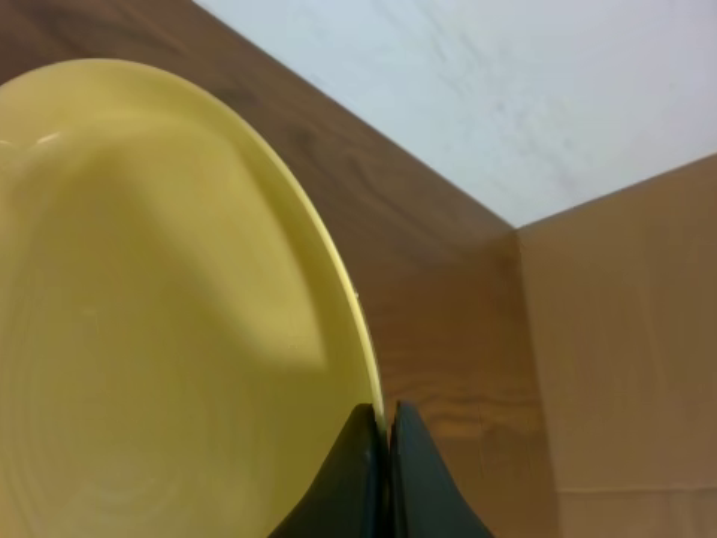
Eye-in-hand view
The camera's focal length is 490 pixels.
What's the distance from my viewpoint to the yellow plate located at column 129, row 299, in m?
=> 0.133 m.
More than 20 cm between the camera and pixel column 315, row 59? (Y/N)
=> Y
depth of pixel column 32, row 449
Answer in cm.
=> It's about 13.8 cm away.
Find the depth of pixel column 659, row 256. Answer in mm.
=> It's 613 mm away.
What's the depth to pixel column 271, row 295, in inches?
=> Somewhere near 4.8 in.
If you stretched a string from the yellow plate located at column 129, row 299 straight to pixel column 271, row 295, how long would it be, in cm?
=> approx 4.2 cm
